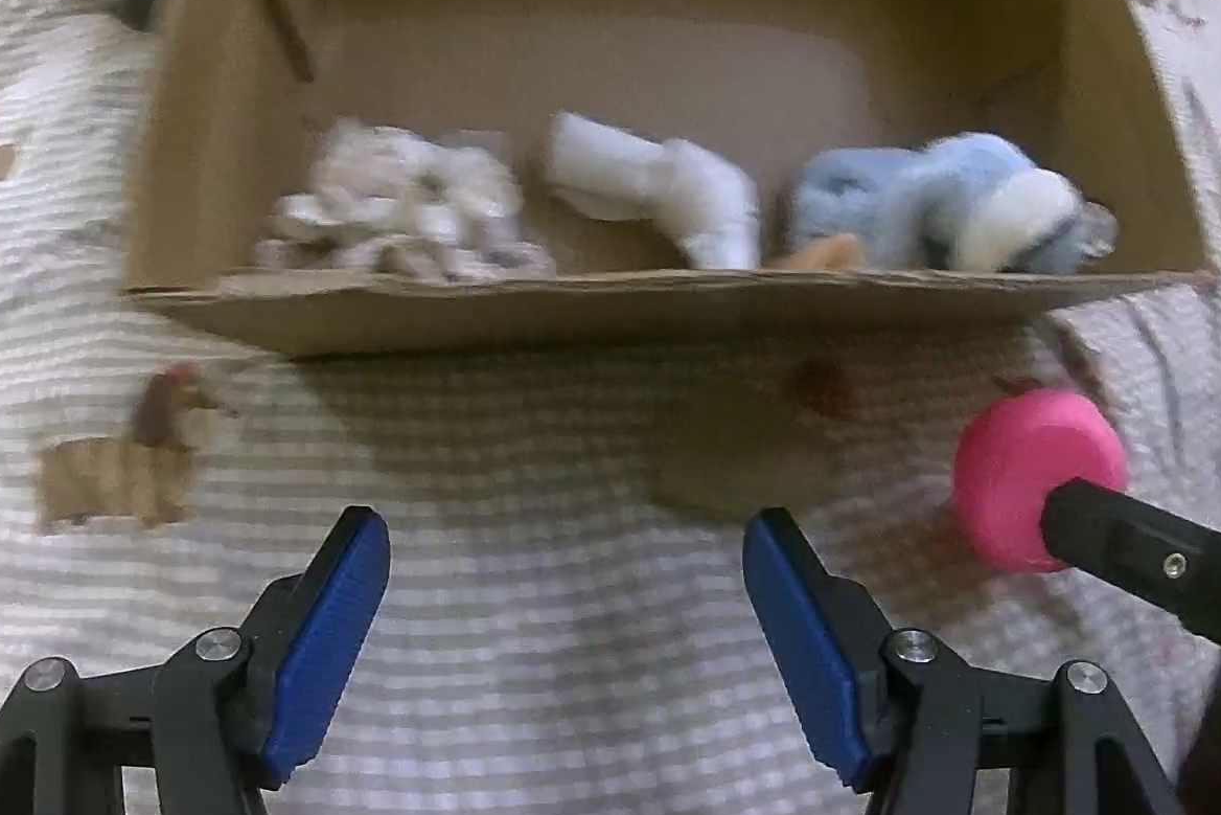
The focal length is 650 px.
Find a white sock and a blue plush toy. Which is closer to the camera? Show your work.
White sock: at (666, 176), depth: about 18.1 cm
Blue plush toy: at (940, 213), depth: about 15.6 cm
Compare the depths: 15.6 < 18.1
Closer: blue plush toy
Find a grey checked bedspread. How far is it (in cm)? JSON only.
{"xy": [521, 679], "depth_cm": 13.3}
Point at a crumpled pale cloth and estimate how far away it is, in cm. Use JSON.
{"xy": [406, 207], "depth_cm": 14.4}
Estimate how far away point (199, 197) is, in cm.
10.7
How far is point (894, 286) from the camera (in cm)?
10.7
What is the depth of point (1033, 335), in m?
0.21
